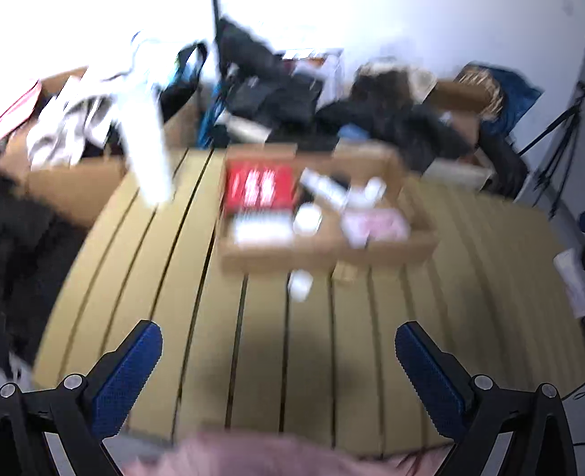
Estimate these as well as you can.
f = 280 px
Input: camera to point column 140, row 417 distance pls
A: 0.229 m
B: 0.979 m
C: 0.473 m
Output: A: 0.229 m
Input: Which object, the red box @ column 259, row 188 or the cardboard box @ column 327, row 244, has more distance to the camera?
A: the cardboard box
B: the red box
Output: B: the red box
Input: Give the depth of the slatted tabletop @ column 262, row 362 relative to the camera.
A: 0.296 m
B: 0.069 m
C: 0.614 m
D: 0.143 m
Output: A: 0.296 m
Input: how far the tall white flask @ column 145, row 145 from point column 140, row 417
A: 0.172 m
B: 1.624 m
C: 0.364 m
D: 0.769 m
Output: C: 0.364 m
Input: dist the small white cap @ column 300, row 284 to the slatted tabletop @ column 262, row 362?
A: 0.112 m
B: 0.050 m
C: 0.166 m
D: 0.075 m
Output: A: 0.112 m
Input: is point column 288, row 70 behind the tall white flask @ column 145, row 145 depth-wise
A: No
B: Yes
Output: B: Yes
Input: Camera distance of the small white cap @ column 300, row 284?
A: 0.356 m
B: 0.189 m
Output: A: 0.356 m
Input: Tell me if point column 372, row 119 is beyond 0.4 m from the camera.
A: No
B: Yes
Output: B: Yes
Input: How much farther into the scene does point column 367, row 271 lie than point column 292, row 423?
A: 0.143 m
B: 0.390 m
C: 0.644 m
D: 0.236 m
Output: A: 0.143 m
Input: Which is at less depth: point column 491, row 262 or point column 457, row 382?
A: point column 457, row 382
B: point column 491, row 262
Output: A: point column 457, row 382
